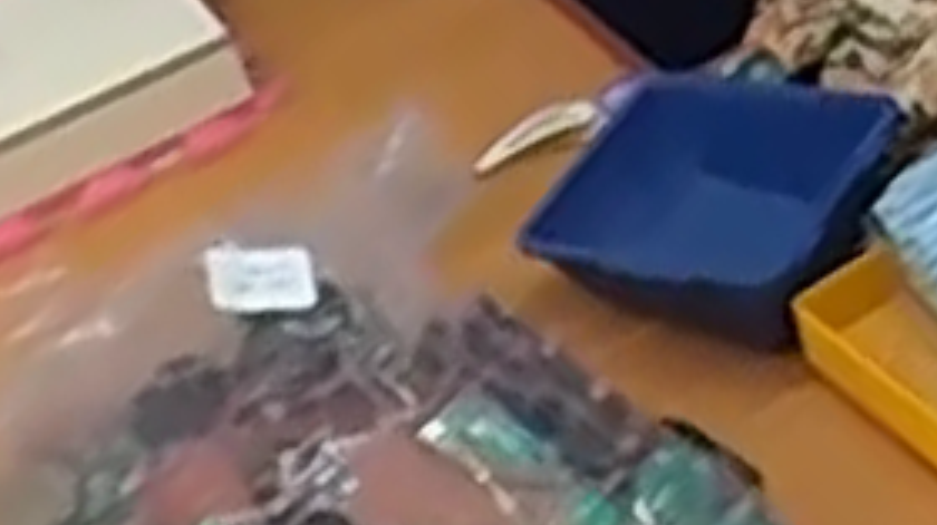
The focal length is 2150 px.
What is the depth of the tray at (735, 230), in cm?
92.8
